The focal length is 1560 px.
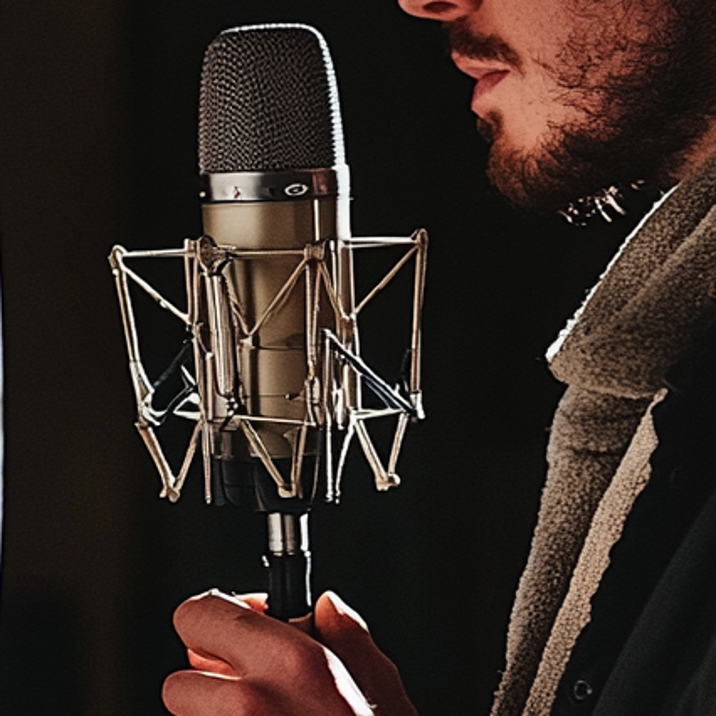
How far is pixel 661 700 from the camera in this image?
2.36 feet

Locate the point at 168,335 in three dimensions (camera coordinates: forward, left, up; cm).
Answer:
(192, 23, 3)

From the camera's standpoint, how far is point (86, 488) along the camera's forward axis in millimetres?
1760

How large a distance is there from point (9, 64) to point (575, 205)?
0.74 m

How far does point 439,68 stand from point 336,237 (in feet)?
3.66

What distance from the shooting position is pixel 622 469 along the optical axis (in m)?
0.88

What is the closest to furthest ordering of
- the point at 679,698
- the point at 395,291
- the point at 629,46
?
the point at 679,698
the point at 629,46
the point at 395,291

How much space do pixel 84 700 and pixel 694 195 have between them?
113 cm

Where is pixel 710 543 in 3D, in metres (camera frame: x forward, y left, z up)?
(0.72, -0.16, -0.08)

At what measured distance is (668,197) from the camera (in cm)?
87

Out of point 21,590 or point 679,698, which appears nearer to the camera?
point 679,698

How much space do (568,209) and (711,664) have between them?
0.36m

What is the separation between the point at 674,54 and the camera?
882 millimetres

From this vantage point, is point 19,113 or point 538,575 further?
point 19,113

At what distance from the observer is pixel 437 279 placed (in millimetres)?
1987

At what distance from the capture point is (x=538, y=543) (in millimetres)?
952

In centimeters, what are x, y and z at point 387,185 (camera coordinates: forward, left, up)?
(188, -4, 21)

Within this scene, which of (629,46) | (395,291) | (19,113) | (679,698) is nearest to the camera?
(679,698)

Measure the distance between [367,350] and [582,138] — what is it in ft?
3.39

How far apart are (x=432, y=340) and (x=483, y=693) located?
0.45 meters

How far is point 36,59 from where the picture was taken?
5.16 feet

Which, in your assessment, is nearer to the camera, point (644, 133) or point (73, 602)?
point (644, 133)

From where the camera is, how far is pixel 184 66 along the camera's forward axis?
182 cm
